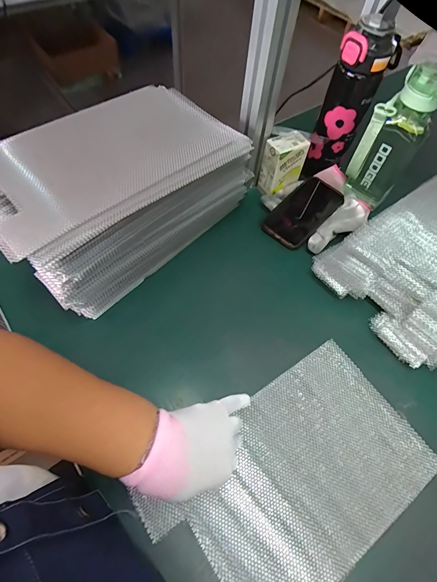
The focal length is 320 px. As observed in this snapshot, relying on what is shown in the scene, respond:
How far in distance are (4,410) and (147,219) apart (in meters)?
0.27

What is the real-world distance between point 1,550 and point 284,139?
1.982 ft

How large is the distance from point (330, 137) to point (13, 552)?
2.112 feet

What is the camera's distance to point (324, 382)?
439 mm

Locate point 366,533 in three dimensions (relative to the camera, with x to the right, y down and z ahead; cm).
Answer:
(16.4, 26.9, 35.5)

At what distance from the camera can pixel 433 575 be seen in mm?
373

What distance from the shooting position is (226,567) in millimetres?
339

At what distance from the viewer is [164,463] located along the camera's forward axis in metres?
0.28

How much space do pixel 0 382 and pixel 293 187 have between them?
54.2 cm

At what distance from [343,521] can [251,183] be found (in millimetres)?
542

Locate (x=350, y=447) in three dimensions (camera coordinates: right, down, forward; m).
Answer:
(0.165, 0.196, 0.401)

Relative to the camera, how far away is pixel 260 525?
14.17 inches

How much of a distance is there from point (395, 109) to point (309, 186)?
28.6 cm

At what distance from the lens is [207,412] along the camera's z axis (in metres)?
0.33

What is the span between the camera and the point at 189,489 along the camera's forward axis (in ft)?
0.96

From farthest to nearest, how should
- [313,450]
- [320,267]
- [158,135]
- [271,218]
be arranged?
1. [271,218]
2. [158,135]
3. [320,267]
4. [313,450]

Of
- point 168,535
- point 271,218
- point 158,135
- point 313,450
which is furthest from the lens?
point 271,218

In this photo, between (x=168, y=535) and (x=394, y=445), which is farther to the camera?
(x=394, y=445)

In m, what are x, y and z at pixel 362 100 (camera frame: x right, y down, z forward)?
(0.232, -0.307, 0.516)

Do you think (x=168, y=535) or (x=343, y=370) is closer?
(x=168, y=535)

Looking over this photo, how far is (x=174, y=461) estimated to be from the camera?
0.28 metres

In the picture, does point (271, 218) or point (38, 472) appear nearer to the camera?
point (38, 472)

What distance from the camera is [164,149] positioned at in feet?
2.19
